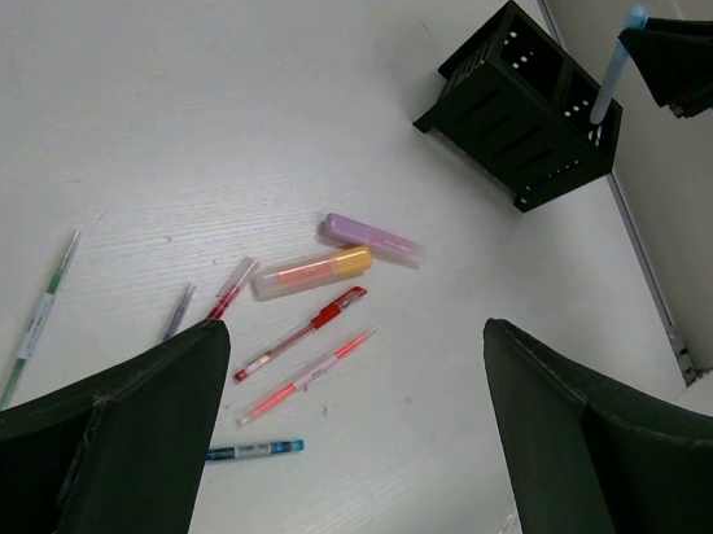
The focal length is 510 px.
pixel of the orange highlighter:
(313, 271)
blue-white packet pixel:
no blue-white packet in view
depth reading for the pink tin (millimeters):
no pink tin visible
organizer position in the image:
(515, 104)
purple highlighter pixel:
(371, 240)
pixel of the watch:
no watch in view
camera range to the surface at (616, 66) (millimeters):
489
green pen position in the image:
(39, 318)
